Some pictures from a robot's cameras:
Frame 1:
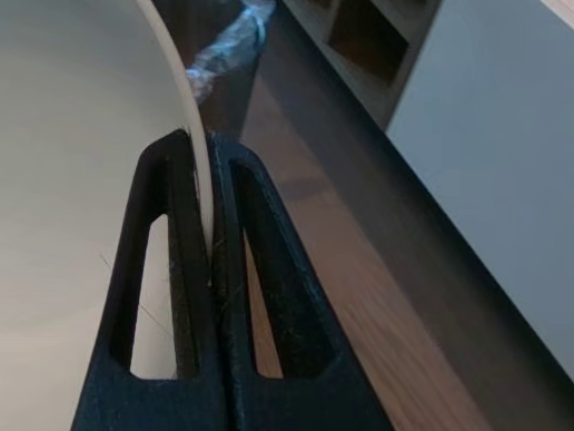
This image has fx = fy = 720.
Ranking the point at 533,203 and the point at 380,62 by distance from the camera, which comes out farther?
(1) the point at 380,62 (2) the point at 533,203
(1) the point at 380,62

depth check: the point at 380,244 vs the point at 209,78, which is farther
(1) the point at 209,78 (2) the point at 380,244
(2) the point at 380,244

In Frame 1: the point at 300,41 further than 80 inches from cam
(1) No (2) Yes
(1) No

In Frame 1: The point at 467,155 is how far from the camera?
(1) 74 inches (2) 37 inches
(2) 37 inches

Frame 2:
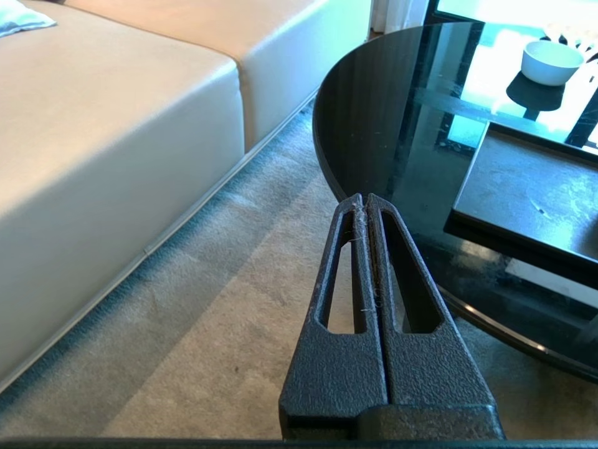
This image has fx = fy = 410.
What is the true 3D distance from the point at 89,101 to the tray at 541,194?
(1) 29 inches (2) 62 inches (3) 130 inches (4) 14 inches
(1) 29 inches

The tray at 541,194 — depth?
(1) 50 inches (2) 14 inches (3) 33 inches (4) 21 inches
(4) 21 inches

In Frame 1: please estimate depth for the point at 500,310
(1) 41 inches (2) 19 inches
(1) 41 inches

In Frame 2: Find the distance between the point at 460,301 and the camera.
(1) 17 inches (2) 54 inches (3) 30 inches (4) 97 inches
(1) 17 inches

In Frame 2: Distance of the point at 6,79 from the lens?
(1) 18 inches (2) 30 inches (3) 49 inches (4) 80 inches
(2) 30 inches

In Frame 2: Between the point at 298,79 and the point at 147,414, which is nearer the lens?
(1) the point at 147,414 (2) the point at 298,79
(1) the point at 147,414

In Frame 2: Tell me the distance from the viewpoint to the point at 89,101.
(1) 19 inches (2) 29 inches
(2) 29 inches

